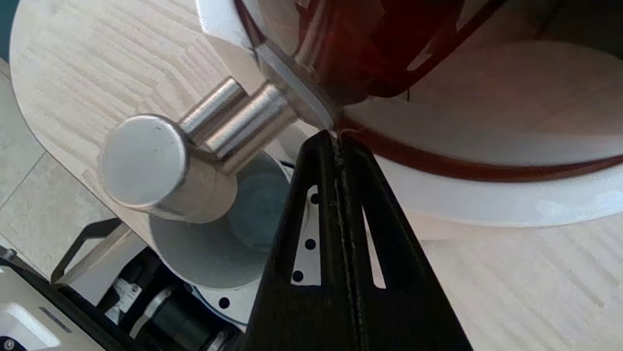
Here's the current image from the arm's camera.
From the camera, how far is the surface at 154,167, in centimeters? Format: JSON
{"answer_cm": 11}
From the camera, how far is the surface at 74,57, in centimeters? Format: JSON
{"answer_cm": 41}
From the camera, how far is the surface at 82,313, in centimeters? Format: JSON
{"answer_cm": 50}
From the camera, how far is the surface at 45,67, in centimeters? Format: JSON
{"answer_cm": 41}
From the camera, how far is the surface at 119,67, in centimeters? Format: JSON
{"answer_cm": 40}
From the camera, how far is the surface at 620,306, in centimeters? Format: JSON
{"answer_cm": 33}
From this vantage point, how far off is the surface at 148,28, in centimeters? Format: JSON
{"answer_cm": 40}
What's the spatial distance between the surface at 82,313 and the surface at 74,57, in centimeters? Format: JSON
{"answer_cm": 29}
